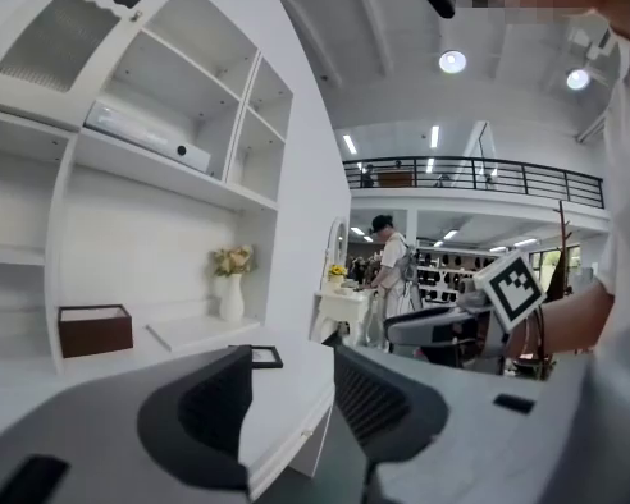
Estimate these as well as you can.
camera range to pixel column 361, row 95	4121 mm.
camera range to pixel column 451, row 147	4355 mm.
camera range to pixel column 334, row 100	4369 mm.
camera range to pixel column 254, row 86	737 mm.
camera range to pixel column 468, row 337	183 mm.
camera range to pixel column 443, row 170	3972 mm.
